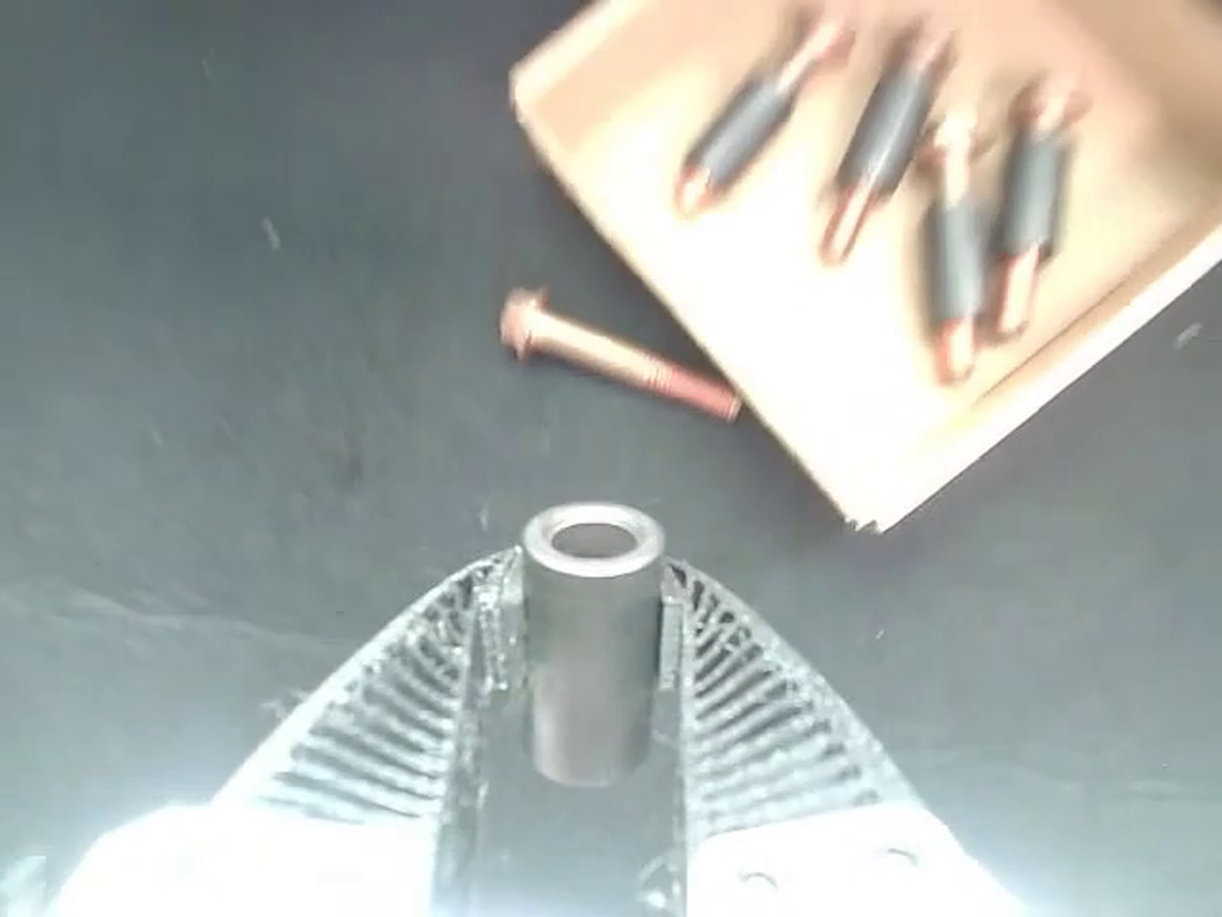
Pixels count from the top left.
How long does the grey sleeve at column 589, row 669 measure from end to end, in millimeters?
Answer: Somewhere around 43 millimeters.
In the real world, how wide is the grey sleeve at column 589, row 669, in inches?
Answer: Approximately 0.7 inches.
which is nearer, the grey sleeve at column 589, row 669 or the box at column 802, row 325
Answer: Pretty sure it's the grey sleeve.
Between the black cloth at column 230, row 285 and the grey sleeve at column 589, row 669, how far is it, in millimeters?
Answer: Straight line: 215 millimeters.
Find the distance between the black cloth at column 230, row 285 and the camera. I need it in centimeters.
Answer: The camera is 28.1 centimeters from the black cloth at column 230, row 285.
